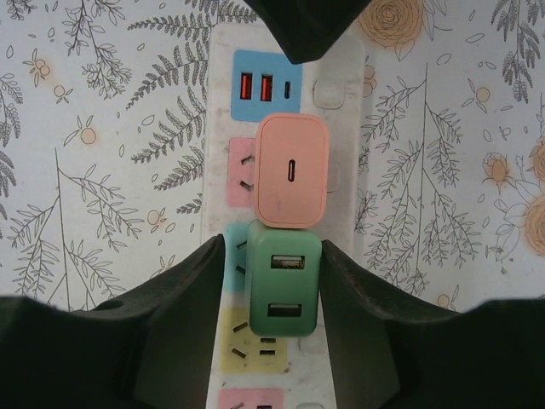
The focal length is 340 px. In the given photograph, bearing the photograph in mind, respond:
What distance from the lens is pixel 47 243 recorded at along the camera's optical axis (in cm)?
18.3

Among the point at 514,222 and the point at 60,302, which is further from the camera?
the point at 514,222

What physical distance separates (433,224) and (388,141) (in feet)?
0.195

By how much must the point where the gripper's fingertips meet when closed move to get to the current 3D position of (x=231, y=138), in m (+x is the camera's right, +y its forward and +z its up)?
(-0.019, 0.013, 0.050)

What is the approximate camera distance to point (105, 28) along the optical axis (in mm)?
181

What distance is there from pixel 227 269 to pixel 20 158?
12.9 cm

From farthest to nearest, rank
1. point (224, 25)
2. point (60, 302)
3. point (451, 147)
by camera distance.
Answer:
1. point (451, 147)
2. point (60, 302)
3. point (224, 25)

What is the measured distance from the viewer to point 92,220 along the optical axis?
0.185m

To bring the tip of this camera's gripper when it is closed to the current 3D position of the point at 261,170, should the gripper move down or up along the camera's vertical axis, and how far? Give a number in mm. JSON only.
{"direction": "up", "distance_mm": 31}

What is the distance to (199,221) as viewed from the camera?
7.55 inches

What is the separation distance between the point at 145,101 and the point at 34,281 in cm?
11.7

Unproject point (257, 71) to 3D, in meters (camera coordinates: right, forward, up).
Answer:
(-0.008, 0.162, 0.064)

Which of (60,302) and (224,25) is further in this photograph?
(60,302)

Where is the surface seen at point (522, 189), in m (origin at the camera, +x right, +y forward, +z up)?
(0.161, 0.215, 0.009)

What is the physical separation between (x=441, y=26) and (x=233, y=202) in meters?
0.168

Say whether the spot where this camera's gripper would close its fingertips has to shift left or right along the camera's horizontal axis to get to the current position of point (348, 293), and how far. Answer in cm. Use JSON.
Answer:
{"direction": "right", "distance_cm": 2.1}

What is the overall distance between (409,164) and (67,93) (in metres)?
0.200

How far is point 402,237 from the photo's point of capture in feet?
0.680

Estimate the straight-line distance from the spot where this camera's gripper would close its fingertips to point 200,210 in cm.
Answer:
6.0

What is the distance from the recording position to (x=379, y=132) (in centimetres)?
20.2

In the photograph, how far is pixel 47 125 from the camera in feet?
0.591

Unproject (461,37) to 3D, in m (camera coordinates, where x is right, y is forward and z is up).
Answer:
(0.117, 0.206, 0.103)

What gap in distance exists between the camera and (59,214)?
0.183 m

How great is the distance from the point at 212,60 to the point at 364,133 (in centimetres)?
9.7

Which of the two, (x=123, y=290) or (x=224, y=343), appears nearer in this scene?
(x=224, y=343)

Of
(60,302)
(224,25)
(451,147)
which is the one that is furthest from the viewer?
(451,147)

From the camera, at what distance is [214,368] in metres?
0.166
